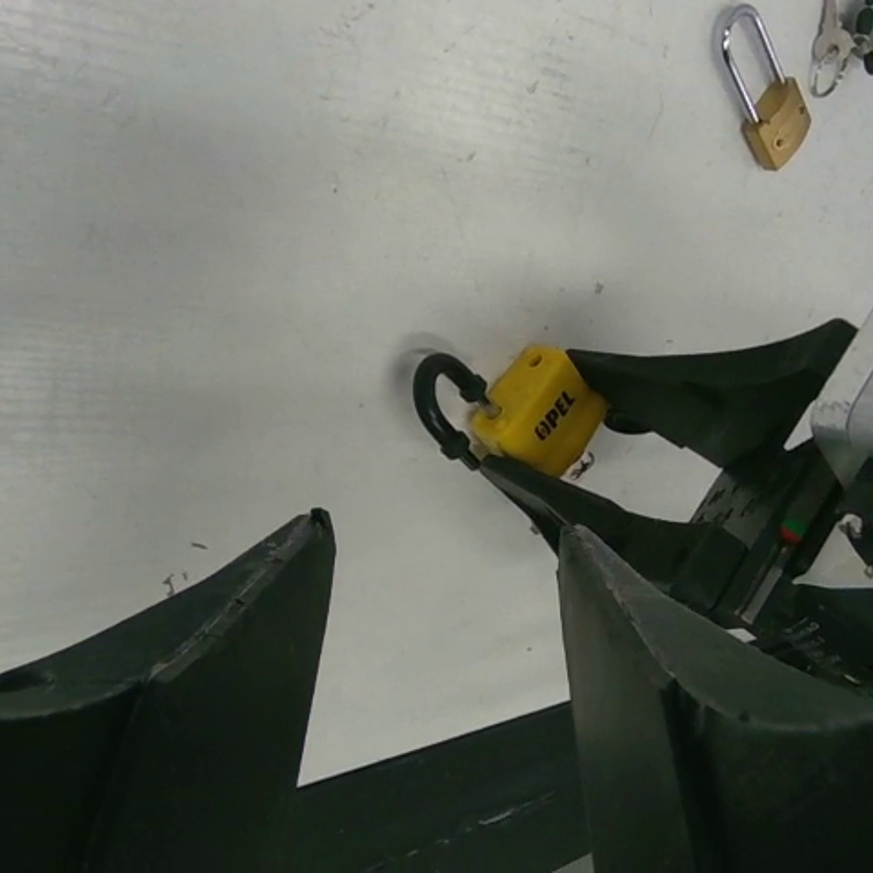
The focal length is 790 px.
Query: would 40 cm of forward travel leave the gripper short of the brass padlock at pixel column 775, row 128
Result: no
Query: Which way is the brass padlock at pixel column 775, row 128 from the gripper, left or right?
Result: Going by the photo, right.
